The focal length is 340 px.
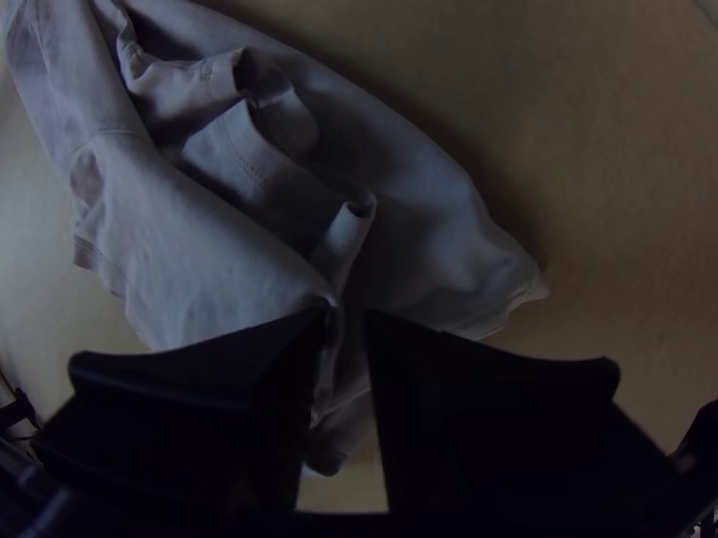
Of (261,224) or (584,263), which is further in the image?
(584,263)

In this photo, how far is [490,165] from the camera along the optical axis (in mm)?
145

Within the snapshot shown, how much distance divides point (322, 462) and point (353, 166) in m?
0.161

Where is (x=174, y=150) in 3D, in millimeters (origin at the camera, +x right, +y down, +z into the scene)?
(-86, -53, 135)

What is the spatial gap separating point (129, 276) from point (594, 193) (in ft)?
0.794

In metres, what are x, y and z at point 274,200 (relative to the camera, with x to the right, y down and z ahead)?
(-0.032, -0.026, 0.128)

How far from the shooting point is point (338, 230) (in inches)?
4.65

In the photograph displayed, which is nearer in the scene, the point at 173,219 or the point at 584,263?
the point at 173,219

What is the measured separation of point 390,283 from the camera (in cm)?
13.7

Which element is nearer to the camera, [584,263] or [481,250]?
[481,250]

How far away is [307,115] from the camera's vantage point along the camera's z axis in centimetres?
12.6

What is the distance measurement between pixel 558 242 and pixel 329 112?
12.5cm

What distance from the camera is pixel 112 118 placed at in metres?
0.125

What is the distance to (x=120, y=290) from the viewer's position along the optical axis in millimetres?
156

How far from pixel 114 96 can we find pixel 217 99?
0.067m

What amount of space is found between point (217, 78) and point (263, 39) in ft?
0.118

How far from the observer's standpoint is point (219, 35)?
0.433 ft

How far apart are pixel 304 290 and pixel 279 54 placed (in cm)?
10.8

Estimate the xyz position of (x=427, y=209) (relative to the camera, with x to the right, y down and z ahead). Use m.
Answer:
(0.027, -0.023, 0.133)

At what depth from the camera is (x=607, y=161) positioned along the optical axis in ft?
0.443

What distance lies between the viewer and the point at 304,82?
0.132 m
